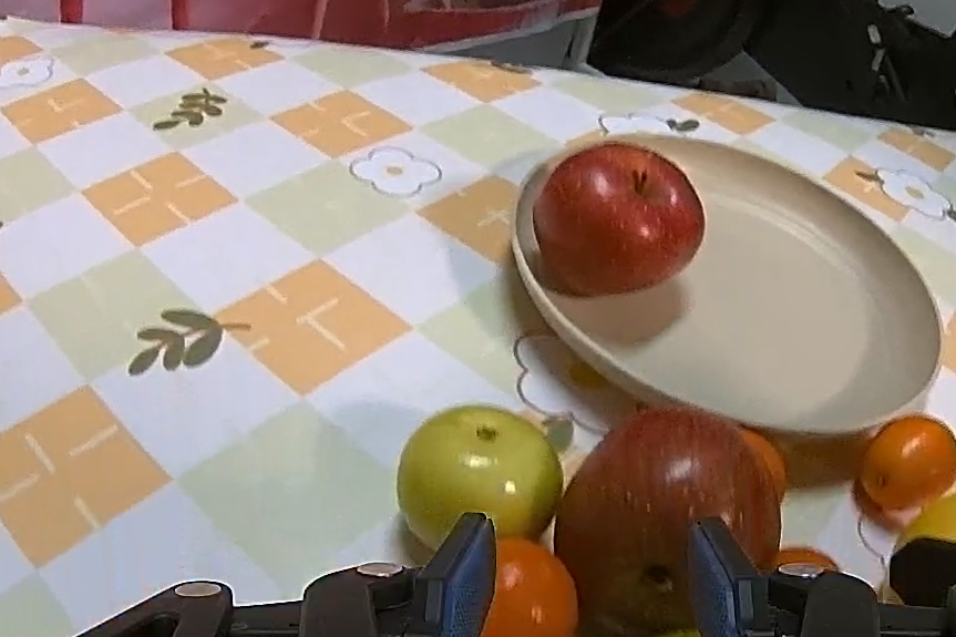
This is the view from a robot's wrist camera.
### Planning a pinch grasp on the bright red apple seen at [618, 223]: how wide is it (metres)? Leave out the unit.
0.070

### What distance is the large dull-red apple seen at [666, 511] from the camera at (metres)? Leave out the unit.
0.207

### How much distance separates the camera from the checked flower cloth (metres)? Leave out the unit.
0.304

### closest to cam between the bright red apple seen at [618, 223] and the beige plate?
bright red apple

